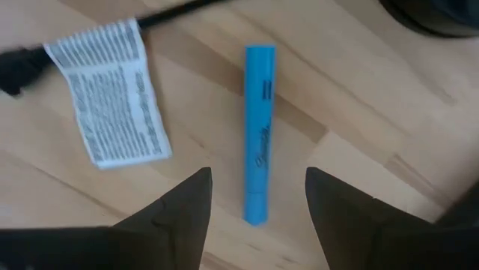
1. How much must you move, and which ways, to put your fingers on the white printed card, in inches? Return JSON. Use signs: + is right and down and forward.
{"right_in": -3.4, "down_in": -1.1, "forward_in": 2.2}
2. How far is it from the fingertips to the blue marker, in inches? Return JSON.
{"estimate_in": 1.8}
